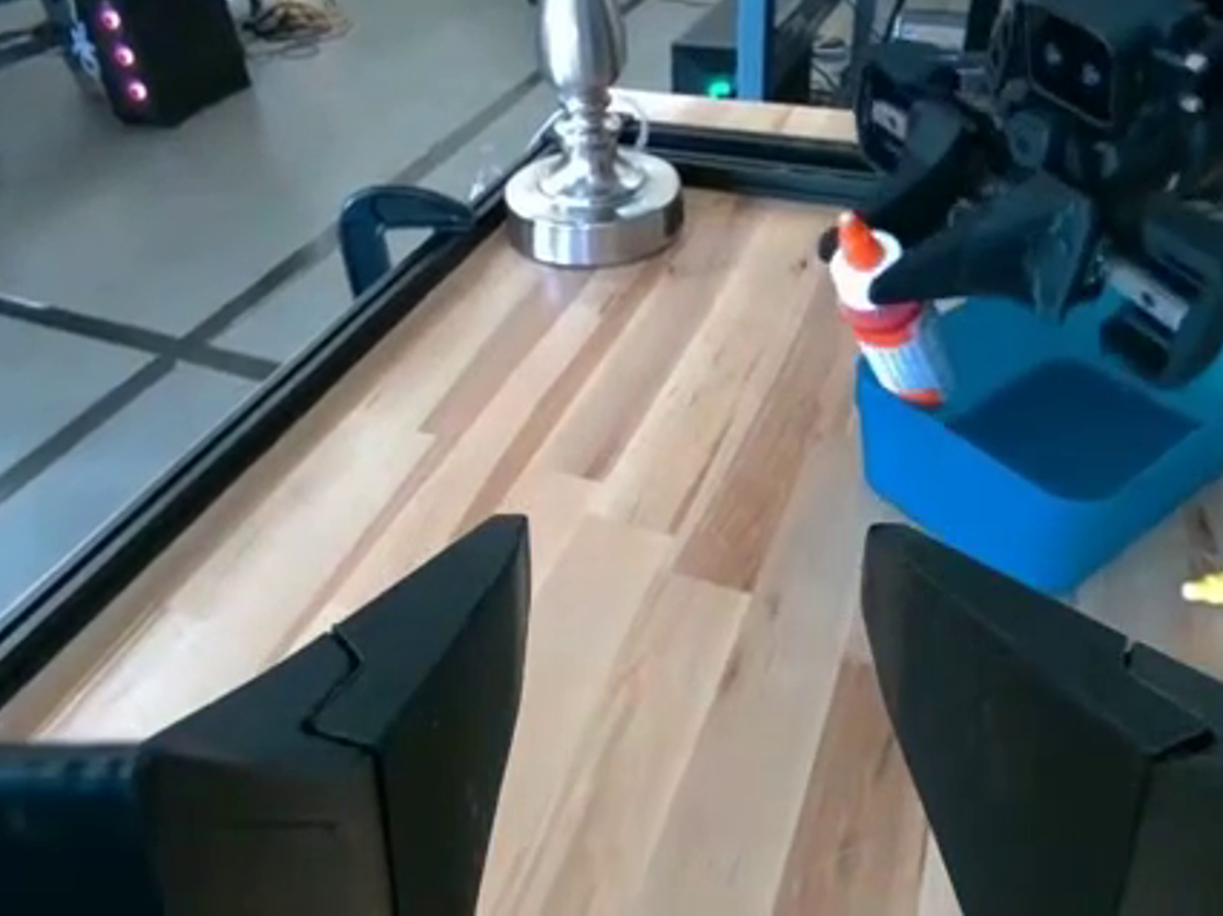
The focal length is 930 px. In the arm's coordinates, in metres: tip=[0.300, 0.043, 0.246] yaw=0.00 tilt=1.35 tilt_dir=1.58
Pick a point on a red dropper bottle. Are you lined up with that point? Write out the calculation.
Red dropper bottle: pixel (882, 337)
Spot straight below the gripper: below the picture
Offset right in the picture ≈ 0.090 m
Offset up in the picture ≈ 0.253 m
Picture right, in the arm's axes = (cos(yaw), sin(yaw)) = (cos(0.00), sin(0.00)) = (1.000, 0.000)
Picture up, in the arm's axes = (-sin(yaw), cos(yaw)) = (0.000, 1.000)
Move = offset right * picture right + offset up * picture up = 0.090 * (1.000, 0.000) + 0.253 * (0.000, 1.000) = (0.090, 0.253) m
Goal = tip + move = (0.300, 0.043) + (0.090, 0.253) = (0.390, 0.296) m
Length of the move = sqrt(0.090^2 + 0.253^2) = 0.269 m
Lined up (within 0.02 m)? 0.269 >= 0.02, so no
